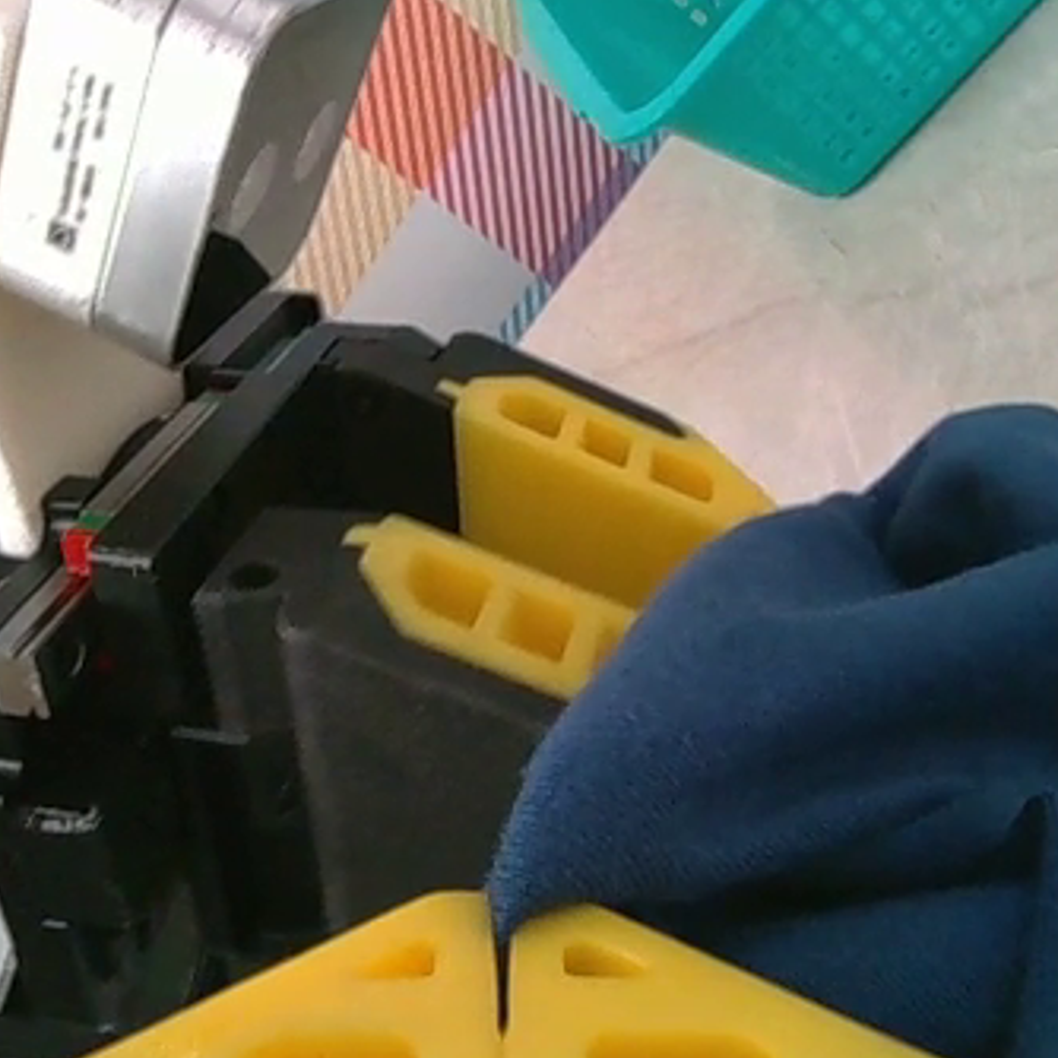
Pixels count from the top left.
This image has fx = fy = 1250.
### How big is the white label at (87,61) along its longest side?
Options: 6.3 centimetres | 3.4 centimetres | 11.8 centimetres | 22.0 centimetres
3.4 centimetres

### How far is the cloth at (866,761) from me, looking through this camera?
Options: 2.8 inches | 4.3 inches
4.3 inches

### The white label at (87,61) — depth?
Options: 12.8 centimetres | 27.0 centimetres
12.8 centimetres

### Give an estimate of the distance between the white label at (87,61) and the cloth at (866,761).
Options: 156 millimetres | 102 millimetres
102 millimetres

